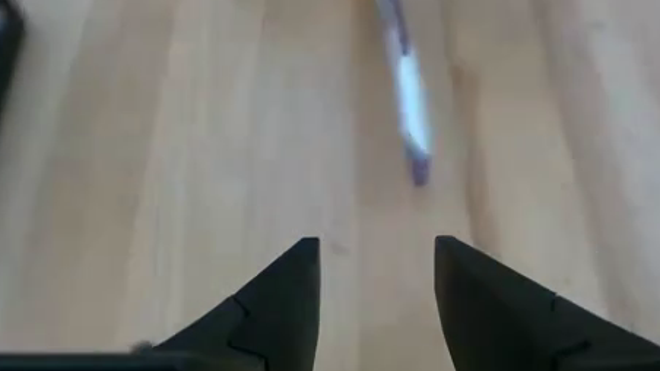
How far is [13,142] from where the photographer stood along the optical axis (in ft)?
0.71

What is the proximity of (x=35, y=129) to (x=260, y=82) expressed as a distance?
0.11m

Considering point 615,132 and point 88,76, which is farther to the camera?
point 88,76

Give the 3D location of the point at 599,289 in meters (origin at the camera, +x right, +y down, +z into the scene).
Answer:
(0.104, 0.040, 0.183)

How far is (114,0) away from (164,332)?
0.18 meters

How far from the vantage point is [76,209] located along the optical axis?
0.20 m

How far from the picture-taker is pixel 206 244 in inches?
7.67

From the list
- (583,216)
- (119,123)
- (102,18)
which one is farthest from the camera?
(102,18)

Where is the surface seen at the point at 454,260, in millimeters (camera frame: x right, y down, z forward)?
(24, 14, 92)

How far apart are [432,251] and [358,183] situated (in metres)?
0.04

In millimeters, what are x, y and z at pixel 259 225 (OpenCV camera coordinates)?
(-30, 17, 198)

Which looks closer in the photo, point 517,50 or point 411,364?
point 411,364

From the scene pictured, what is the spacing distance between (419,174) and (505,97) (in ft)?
0.20

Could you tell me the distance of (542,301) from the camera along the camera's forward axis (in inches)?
2.85

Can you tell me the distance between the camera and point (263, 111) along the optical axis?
0.728ft

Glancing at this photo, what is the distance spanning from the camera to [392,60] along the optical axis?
23.3 centimetres

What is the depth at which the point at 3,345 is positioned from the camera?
180 mm

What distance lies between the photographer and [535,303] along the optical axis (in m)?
0.07

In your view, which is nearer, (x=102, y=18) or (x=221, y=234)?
(x=221, y=234)

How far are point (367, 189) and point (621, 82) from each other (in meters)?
0.14

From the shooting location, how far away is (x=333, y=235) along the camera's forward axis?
195 mm

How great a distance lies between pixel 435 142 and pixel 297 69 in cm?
7.7

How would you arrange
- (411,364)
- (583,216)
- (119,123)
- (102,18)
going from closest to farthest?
(411,364) < (583,216) < (119,123) < (102,18)
